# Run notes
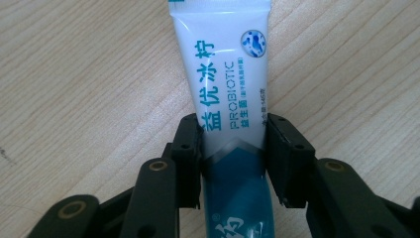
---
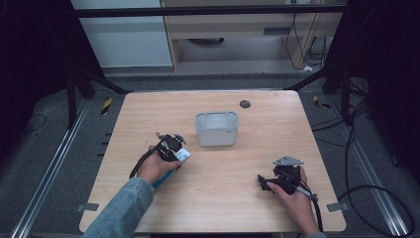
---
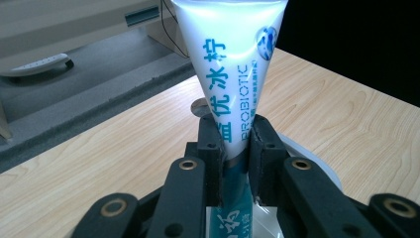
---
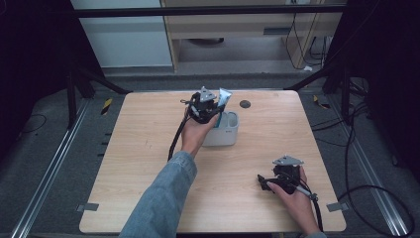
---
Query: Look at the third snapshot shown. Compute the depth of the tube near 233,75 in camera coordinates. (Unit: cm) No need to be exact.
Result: Approximately 7 cm
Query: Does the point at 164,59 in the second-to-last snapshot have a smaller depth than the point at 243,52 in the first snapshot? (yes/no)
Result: No
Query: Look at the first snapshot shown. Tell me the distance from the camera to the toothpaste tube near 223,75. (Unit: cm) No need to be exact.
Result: Approximately 8 cm
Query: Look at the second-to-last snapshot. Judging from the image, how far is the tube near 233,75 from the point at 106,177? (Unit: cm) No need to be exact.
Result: Approximately 25 cm
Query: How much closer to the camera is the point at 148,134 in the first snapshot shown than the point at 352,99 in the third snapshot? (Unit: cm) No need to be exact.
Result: 24 cm
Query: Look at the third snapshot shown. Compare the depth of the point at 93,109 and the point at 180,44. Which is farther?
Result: The point at 180,44
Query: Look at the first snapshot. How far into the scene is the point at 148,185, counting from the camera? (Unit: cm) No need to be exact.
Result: Approximately 6 cm
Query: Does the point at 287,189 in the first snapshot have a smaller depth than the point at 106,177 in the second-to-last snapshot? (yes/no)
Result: Yes
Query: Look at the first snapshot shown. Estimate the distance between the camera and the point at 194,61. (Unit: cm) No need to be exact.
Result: Approximately 8 cm
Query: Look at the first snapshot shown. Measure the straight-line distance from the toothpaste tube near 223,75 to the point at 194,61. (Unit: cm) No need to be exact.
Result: Approximately 1 cm
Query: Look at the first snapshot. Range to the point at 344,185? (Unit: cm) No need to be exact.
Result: Approximately 6 cm
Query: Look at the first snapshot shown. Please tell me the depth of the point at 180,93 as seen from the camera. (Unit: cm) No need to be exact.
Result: Approximately 11 cm
